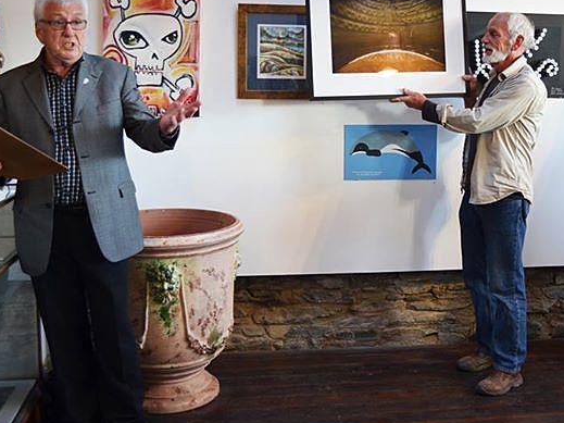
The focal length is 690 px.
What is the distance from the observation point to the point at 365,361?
336cm

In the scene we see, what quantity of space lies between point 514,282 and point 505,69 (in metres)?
0.91

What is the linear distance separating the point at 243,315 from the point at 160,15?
1484 millimetres

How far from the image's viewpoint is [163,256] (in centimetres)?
268

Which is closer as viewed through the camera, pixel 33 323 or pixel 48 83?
pixel 48 83

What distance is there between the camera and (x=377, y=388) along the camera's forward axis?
306cm

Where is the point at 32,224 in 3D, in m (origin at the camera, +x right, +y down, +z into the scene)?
(-0.80, 0.04, 2.28)

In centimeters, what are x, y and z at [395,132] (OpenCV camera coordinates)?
(55, -38, 333)

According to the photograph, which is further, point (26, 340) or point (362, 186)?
point (362, 186)

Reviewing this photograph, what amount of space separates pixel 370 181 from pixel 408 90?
497mm

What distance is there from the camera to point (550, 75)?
3347 mm

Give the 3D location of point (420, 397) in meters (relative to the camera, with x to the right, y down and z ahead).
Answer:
(0.60, 0.80, 2.97)

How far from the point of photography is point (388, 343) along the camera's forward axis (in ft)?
11.7

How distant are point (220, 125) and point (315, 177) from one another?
1.70 ft

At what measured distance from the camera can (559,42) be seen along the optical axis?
11.0 ft

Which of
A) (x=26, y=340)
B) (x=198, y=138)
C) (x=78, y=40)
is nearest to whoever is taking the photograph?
(x=78, y=40)

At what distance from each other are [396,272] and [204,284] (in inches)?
44.6

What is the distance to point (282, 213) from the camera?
335 cm

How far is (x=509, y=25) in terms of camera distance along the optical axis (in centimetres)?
285

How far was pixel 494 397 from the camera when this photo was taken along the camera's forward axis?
2955mm

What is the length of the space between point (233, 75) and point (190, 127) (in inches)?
12.3

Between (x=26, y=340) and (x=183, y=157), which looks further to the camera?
(x=183, y=157)

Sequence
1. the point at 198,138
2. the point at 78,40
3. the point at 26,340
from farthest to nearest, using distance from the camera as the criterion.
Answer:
the point at 198,138 → the point at 26,340 → the point at 78,40
